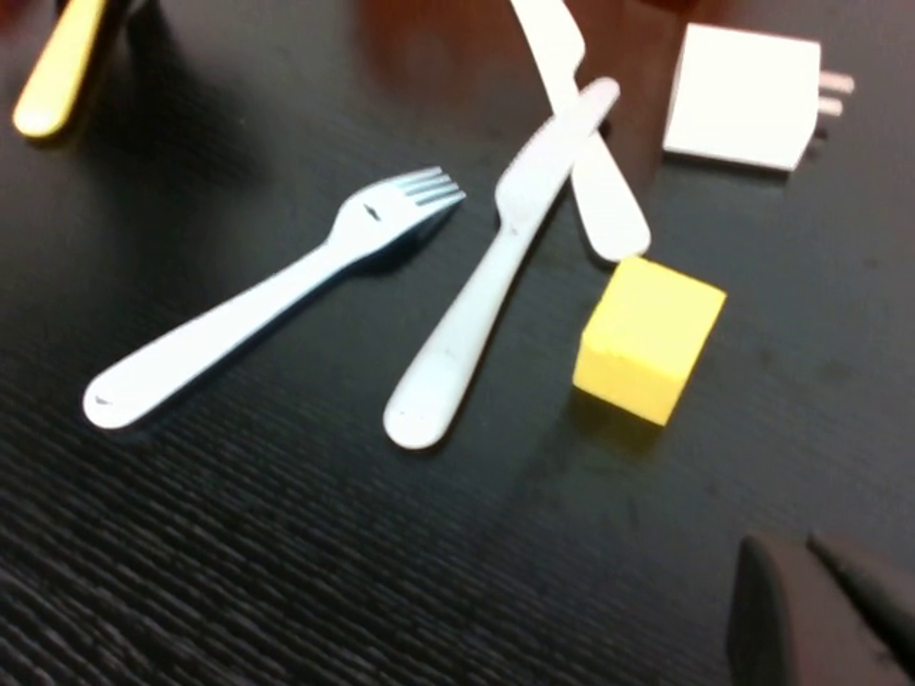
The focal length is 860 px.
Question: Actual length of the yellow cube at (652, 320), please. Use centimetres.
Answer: About 4.8 cm

